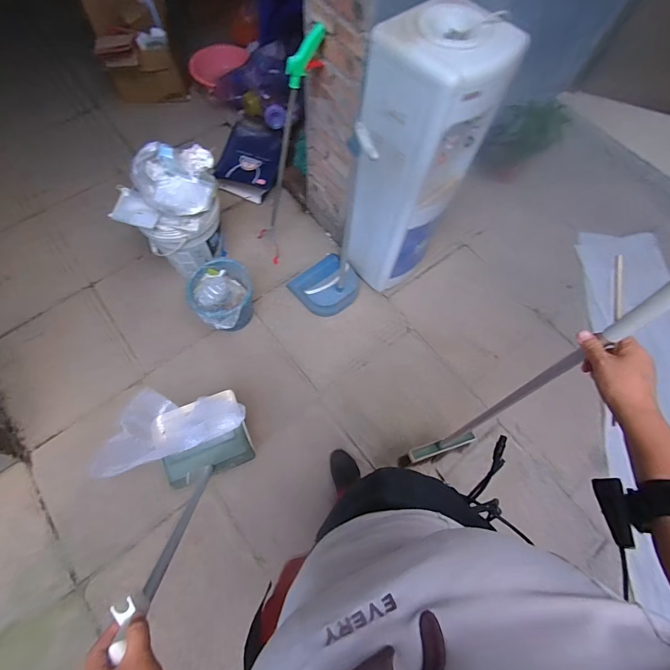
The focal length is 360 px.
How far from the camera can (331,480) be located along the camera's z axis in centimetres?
134.1

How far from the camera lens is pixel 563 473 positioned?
142.5cm

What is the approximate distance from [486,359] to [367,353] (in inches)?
20.54

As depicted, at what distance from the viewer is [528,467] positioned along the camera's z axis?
1.384 meters

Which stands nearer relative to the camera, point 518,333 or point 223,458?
point 223,458

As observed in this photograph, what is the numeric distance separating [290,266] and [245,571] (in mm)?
1183

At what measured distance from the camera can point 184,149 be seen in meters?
1.227

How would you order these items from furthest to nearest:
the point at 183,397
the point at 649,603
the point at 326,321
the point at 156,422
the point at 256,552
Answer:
1. the point at 326,321
2. the point at 183,397
3. the point at 256,552
4. the point at 156,422
5. the point at 649,603

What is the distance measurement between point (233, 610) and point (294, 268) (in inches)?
50.61

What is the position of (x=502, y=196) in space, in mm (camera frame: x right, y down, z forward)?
(819, -677, 1802)

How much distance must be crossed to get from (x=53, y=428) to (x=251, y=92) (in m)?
1.786

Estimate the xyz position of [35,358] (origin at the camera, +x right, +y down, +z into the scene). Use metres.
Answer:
(-1.214, 0.096, 1.435)

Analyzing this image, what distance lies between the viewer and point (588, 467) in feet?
4.673

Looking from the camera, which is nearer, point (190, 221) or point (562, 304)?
point (190, 221)

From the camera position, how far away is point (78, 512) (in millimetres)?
1205

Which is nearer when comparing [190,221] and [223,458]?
[223,458]

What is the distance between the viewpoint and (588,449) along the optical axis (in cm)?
144.3

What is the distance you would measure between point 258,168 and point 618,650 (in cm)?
183.6

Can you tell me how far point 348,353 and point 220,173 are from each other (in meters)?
1.059

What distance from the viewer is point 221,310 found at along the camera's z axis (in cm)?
129.4

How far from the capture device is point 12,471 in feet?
4.126

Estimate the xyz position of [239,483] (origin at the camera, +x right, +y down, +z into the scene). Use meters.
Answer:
(-0.342, 0.529, 1.282)

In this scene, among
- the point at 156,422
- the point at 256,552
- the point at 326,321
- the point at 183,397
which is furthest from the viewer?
the point at 326,321
